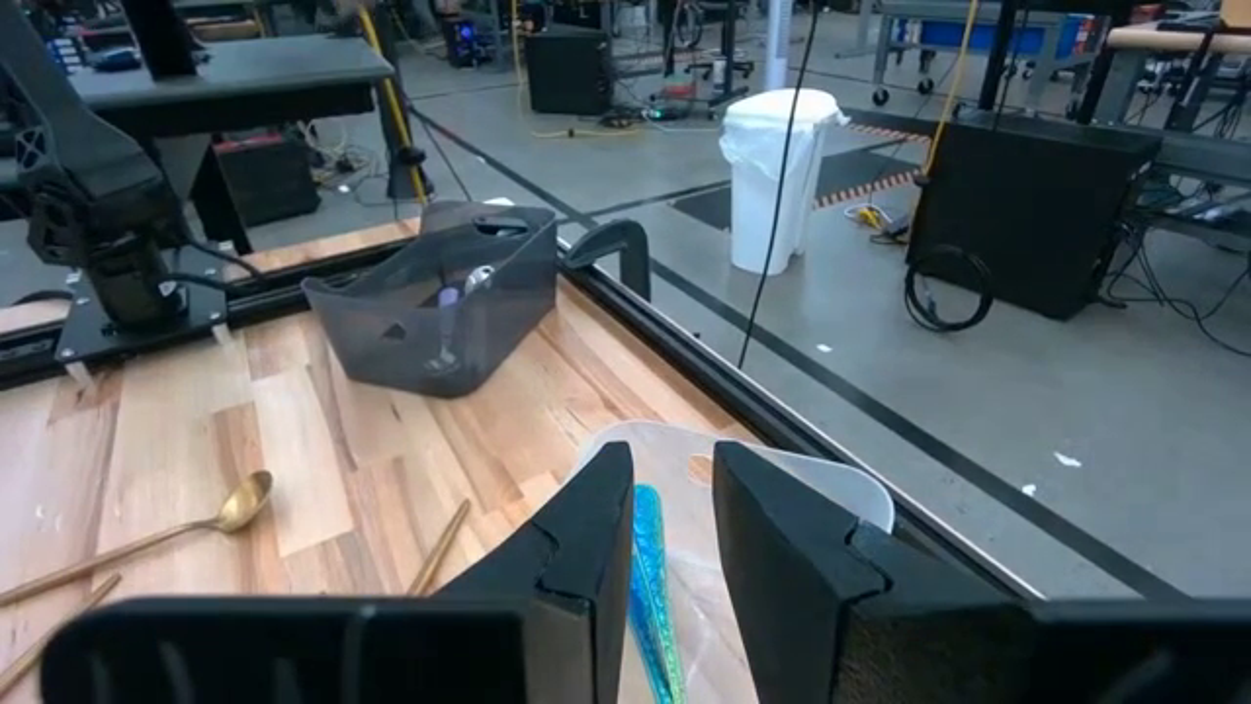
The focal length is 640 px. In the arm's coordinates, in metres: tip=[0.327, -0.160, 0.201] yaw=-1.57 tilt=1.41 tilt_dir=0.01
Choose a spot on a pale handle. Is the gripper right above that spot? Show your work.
Pale handle: pixel (85, 568)
Spot straight below the gripper: below the picture
Offset right in the picture ≈ -0.323 m
Offset up in the picture ≈ 0.160 m
Picture right, in the arm's axes = (cos(yaw), sin(yaw)) = (cos(-1.57), sin(-1.57)) = (0.001, -1.000)
Picture up, in the arm's axes = (-sin(yaw), cos(yaw)) = (1.000, 0.001)
Move = offset right * picture right + offset up * picture up = -0.323 * (0.001, -1.000) + 0.160 * (1.000, 0.001) = (0.160, 0.323) m
New position = tip + move = (0.327, -0.160) + (0.160, 0.323) = (0.487, 0.163) m
Length of the move = sqrt(0.160^2 + 0.323^2) = 0.360 m
Lined up (within 0.02 m)? 0.360 >= 0.02, so no
